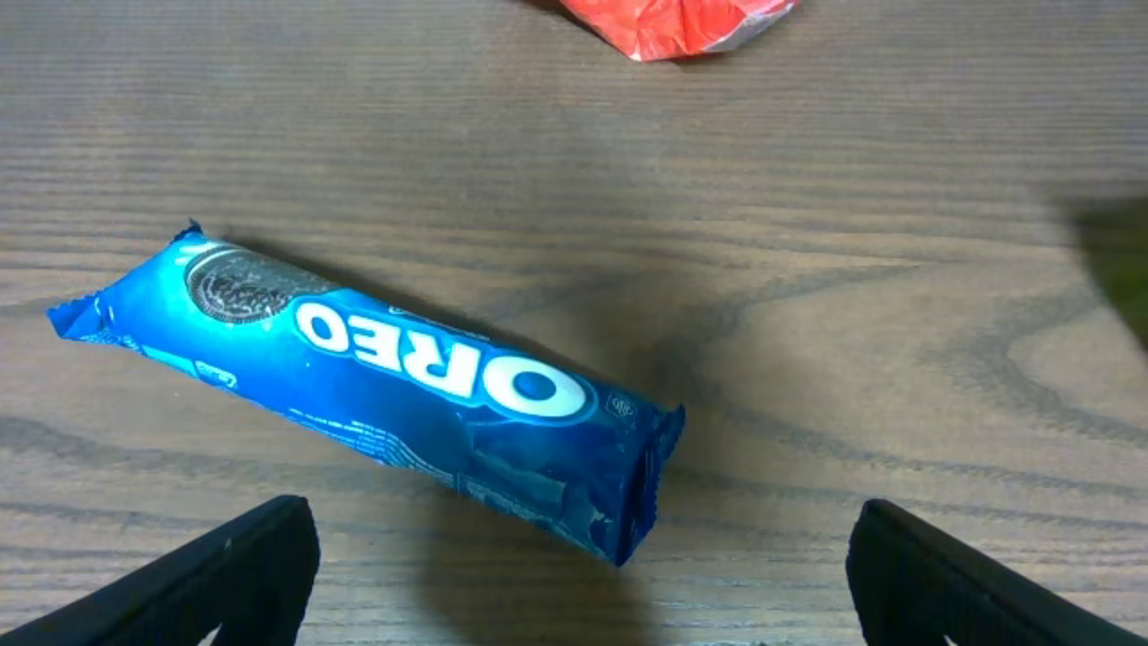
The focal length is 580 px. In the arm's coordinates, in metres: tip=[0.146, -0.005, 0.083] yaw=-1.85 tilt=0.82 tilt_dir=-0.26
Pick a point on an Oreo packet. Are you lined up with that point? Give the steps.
Oreo packet: pixel (540, 440)
Where the gripper would land, going straight down: (576, 535)
Gap right in the image ~ -0.010 m
Gap up in the image ~ 0.024 m
Image right, in the arm's axes = (cos(yaw), sin(yaw)) = (cos(-1.85), sin(-1.85)) = (-0.276, -0.961)
Image up, in the arm's axes = (-sin(yaw), cos(yaw)) = (0.961, -0.276)
Move = gap right * image right + gap up * image up = -0.010 * (-0.276, -0.961) + 0.024 * (0.961, -0.276) = (0.026, 0.003) m
New position = tip + move = (0.146, -0.005) + (0.026, 0.003) = (0.172, -0.002) m
Distance to move = sqrt(0.026**2 + 0.003**2) = 0.026 m
Lined up (within 0.02 m)? 0.026 >= 0.02, so no
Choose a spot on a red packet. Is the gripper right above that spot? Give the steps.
Red packet: pixel (678, 34)
Where the gripper would land, going straight down: (576, 535)
Gap right in the image ~ 0.039 m
Gap up in the image ~ 0.191 m
Image right, in the arm's axes = (cos(yaw), sin(yaw)) = (cos(-1.85), sin(-1.85)) = (-0.276, -0.961)
Image up, in the arm's axes = (-sin(yaw), cos(yaw)) = (0.961, -0.276)
Move = gap right * image right + gap up * image up = 0.039 * (-0.276, -0.961) + 0.191 * (0.961, -0.276) = (0.173, -0.090) m
New position = tip + move = (0.146, -0.005) + (0.173, -0.090) = (0.319, -0.095) m
Distance to move = sqrt(0.173**2 + (-0.090)**2) = 0.195 m
Lined up (within 0.02 m)? 0.195 >= 0.02, so no
